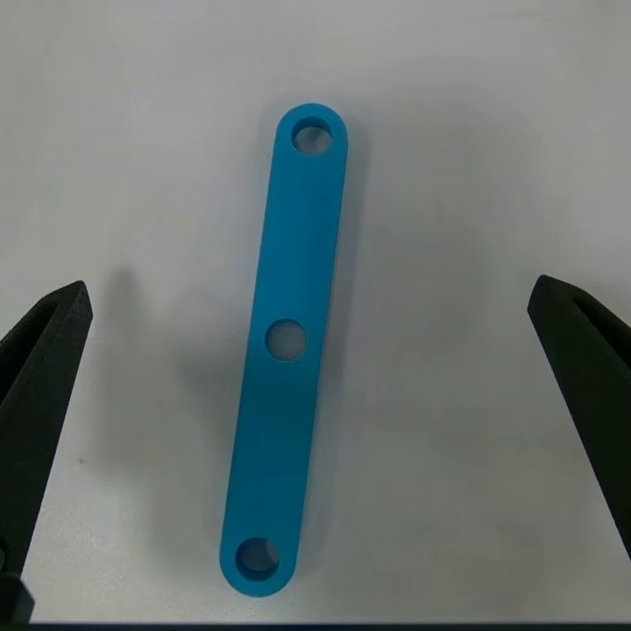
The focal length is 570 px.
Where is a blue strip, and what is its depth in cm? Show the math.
Location: (268, 474)
Edge pixels: (252, 595), (317, 104)
Span in pixels = √((317 - 252)² + (595 - 104)²) = 495 px
Real span ≈ 11.8 cm
Distance = focal length × real span / span in pixels = 570 × 11.8 / 495 = 13.6 cm
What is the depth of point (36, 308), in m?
0.113
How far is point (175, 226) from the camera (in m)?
0.148
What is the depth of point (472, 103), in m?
0.148
